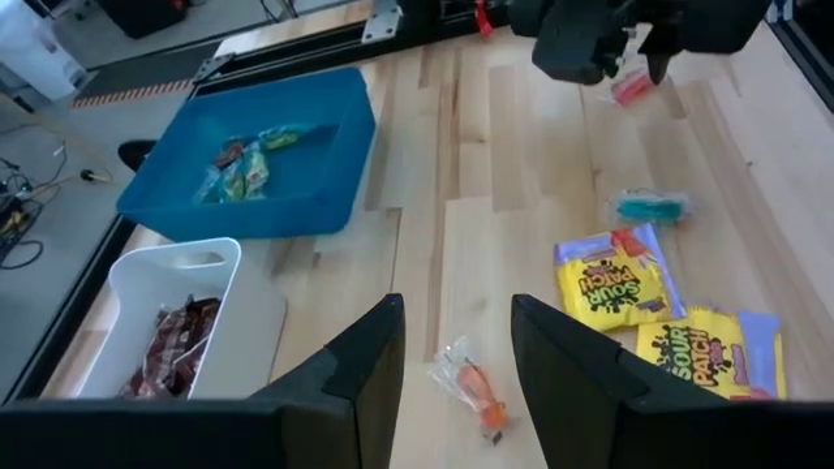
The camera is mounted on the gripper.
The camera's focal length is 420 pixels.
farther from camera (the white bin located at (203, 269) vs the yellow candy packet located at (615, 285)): the white bin
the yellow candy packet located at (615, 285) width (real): 7.5 centimetres
